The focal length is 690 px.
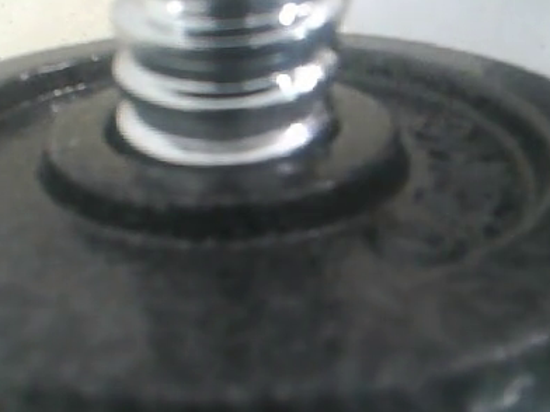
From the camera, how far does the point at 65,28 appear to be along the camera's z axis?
32.6 centimetres

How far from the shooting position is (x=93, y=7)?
326 millimetres

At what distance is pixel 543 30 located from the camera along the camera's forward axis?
0.317 m

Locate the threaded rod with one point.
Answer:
(226,6)

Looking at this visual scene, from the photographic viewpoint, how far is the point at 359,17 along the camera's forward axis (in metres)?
0.320

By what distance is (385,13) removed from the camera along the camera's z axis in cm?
32.0
